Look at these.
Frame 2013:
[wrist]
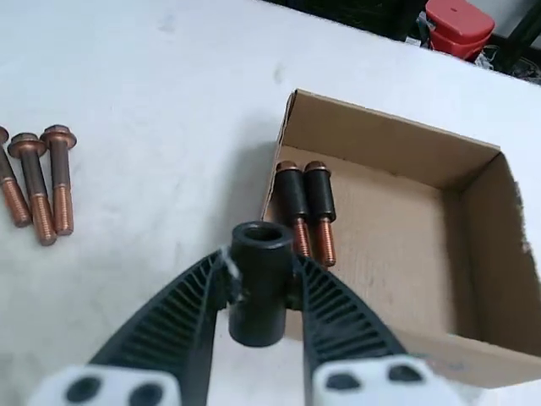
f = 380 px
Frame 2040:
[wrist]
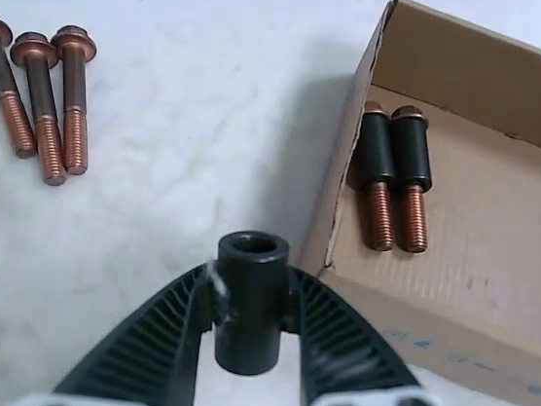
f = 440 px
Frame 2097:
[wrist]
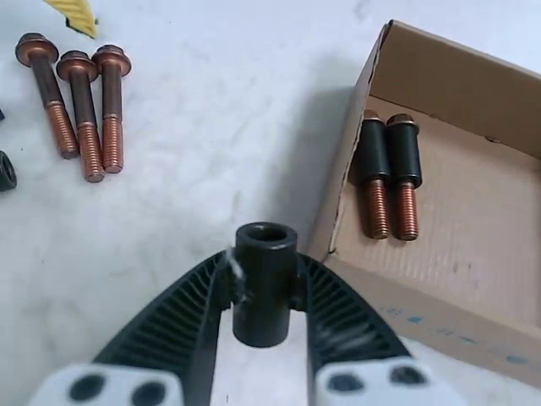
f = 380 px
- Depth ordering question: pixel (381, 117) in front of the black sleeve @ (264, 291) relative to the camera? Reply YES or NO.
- NO
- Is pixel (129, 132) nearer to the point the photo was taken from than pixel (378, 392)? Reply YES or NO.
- NO
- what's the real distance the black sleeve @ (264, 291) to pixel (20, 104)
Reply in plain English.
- Roughly 17.6 centimeters in a straight line.
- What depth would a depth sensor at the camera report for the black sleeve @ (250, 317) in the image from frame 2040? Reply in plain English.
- That's 11.9 centimeters.
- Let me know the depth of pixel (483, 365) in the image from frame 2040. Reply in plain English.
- The depth is 16.8 centimeters.
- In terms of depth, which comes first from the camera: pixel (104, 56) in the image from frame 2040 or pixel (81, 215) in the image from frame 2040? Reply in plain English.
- I'd say pixel (81, 215) in the image from frame 2040.
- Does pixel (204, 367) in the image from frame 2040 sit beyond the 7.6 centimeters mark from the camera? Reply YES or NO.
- YES
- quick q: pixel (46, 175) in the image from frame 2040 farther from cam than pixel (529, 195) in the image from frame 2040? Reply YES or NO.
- NO
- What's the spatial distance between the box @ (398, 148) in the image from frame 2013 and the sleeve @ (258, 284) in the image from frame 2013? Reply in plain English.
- I'd say 21.2 centimeters.
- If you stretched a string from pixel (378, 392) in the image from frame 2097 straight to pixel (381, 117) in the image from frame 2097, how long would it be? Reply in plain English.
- 20.3 centimeters or so.
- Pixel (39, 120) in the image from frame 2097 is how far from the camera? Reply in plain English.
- I'd say 20.0 centimeters.
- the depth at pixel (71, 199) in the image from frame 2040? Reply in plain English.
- 19.5 centimeters.
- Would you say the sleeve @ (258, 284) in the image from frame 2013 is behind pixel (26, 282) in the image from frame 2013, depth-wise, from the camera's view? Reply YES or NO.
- NO
